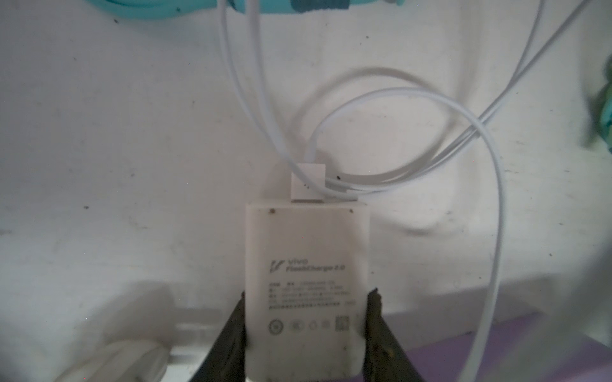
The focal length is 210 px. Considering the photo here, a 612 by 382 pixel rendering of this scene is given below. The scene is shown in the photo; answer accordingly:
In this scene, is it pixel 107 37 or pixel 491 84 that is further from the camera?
pixel 491 84

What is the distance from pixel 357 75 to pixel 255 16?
0.151 feet

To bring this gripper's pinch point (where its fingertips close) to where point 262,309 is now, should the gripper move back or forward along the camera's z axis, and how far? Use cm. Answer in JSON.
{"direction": "back", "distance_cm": 2.8}

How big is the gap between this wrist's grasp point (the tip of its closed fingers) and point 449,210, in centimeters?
8.0

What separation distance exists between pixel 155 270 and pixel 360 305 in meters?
0.08

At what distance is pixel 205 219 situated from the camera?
0.285 ft

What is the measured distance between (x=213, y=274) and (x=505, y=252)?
5.44 inches

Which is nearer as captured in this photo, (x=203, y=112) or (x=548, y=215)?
(x=203, y=112)

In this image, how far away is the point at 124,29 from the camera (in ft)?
0.26

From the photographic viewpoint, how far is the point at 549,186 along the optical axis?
0.11 m

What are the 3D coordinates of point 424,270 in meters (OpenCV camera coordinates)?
(0.056, 0.037, 0.101)

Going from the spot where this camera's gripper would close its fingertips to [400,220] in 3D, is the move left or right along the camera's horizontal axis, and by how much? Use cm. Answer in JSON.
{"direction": "right", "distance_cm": 4.4}

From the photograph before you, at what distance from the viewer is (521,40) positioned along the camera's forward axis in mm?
100

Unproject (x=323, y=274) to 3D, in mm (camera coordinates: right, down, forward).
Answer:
(6, 27, 70)

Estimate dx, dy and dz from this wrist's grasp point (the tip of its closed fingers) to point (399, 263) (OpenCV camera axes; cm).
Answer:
(4.4, -1.8, 0.5)

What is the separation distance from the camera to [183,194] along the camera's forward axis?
0.09 meters

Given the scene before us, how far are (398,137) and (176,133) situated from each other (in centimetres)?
9.2

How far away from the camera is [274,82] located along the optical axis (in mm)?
87

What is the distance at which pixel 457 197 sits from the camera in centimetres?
10.1

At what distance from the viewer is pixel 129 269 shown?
0.08 metres

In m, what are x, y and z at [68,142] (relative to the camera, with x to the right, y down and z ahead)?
(-0.087, -0.015, 0.079)

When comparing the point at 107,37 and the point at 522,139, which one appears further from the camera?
the point at 522,139

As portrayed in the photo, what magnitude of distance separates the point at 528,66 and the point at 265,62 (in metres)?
0.12

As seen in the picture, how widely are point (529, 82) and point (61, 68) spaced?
196 mm

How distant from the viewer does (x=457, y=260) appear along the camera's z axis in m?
0.10
